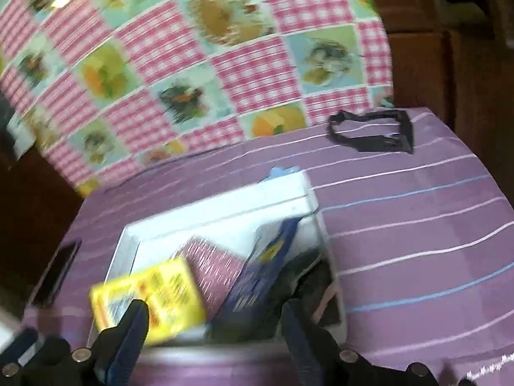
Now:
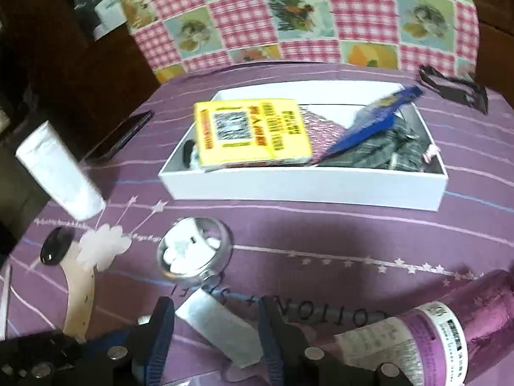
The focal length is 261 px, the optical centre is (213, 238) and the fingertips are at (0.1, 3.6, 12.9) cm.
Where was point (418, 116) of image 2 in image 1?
[321, 228]
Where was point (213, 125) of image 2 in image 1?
[109, 316]
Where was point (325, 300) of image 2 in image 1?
out of view
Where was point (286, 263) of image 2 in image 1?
out of view
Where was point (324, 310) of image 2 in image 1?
out of view
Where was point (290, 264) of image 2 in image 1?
out of view
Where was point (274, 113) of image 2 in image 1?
[163, 283]
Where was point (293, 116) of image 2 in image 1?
[182, 279]
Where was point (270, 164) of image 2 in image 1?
[167, 343]
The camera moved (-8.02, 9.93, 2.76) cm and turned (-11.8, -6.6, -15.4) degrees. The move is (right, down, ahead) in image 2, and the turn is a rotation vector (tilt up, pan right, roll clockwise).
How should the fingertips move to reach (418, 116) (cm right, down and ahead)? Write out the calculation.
Match in image 1: (321, 228)
Lens distortion: too large to triangulate
Depth by eye ≈ 18.1 cm
Right of the camera ≈ 20.8 cm
Down from the camera ≈ -12.4 cm
Offset = (right, down, depth) − fingertips = (20.8, -12.4, 18.1) − (0.1, 3.6, 12.9) = (20.7, -16.0, 5.2) cm
If I closed now, would that point be between the fingertips? no
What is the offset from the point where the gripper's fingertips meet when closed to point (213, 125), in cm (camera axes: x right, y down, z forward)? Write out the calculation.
Match in image 1: (109, 316)
Lens distortion: too large to triangulate
Depth by eye ≈ 21.8 cm
Right of the camera ≈ 0.0 cm
Down from the camera ≈ -10.1 cm
Offset = (right, down, depth) − fingertips = (0.0, -10.1, 21.8) − (0.1, 3.6, 12.9) = (-0.1, -13.7, 8.9) cm
If I closed now, would that point be between the fingertips? no
